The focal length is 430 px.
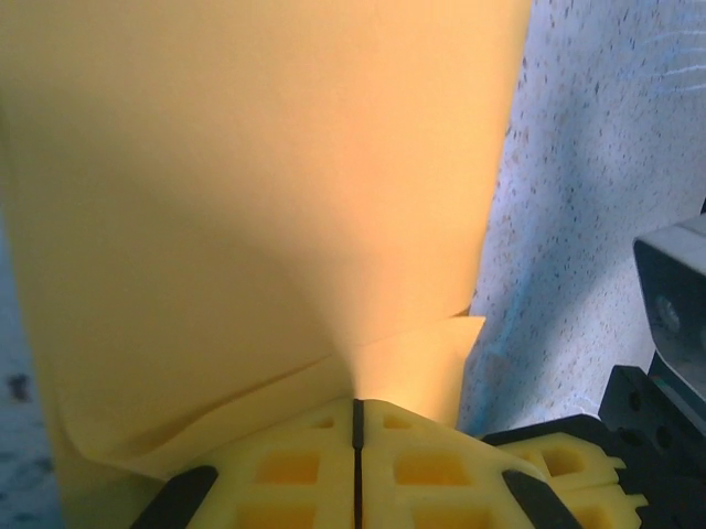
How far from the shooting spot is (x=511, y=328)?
0.492 ft

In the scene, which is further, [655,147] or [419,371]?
[655,147]

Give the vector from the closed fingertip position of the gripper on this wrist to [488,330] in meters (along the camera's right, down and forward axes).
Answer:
(0.042, -0.013, 0.043)

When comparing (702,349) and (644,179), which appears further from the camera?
(644,179)

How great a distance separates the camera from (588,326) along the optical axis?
0.753 feet

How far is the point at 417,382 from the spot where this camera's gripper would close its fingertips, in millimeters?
24

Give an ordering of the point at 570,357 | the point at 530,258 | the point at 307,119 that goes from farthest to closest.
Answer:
the point at 570,357 → the point at 530,258 → the point at 307,119

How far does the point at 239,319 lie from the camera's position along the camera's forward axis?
0.068 metres

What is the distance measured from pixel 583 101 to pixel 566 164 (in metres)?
0.021

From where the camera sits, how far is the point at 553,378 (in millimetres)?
207

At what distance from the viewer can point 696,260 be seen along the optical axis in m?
0.096

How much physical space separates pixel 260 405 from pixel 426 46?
0.236ft

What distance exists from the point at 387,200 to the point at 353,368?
0.036 metres

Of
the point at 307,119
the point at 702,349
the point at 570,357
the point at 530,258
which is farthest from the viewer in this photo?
the point at 570,357

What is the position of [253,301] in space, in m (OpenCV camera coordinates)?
(-0.016, 0.006, 0.068)

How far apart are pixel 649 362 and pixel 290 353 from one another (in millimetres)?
525

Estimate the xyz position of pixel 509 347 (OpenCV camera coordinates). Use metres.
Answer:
(0.056, 0.030, 0.153)

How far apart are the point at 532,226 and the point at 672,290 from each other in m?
0.044

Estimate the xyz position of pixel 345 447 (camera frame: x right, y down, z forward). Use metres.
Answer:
(-0.001, 0.029, 0.068)

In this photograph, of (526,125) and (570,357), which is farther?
(570,357)

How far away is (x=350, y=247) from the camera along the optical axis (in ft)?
0.263

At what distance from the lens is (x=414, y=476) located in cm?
7.0

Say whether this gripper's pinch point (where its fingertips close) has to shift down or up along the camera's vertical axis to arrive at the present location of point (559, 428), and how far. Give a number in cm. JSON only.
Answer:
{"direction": "down", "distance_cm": 1.8}

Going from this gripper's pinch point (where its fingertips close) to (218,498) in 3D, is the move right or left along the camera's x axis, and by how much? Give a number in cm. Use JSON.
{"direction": "left", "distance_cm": 1.9}

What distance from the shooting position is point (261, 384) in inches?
2.94

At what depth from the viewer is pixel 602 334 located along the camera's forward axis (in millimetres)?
259

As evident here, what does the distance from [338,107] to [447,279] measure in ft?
0.179
